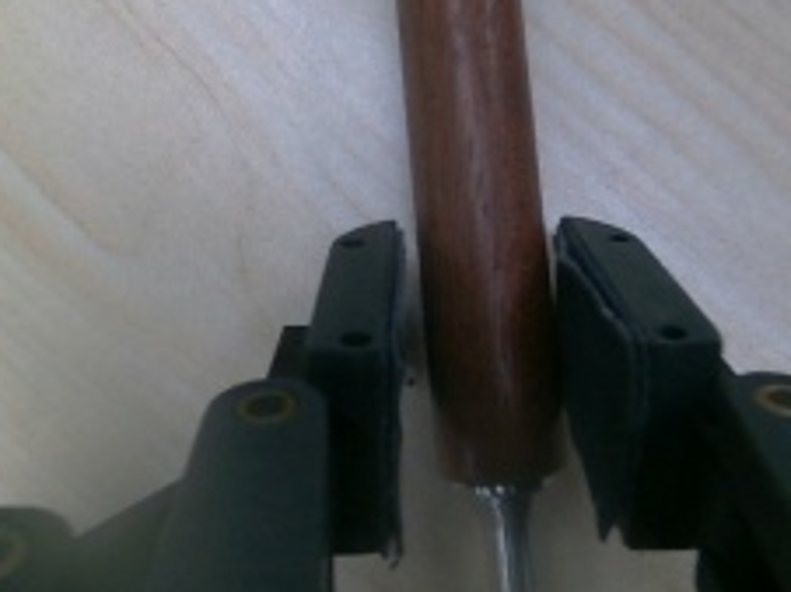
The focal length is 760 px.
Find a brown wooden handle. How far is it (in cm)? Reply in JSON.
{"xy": [467, 82], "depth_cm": 8.7}
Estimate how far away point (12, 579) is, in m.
0.055
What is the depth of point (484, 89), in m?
0.087
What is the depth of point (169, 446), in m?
0.111
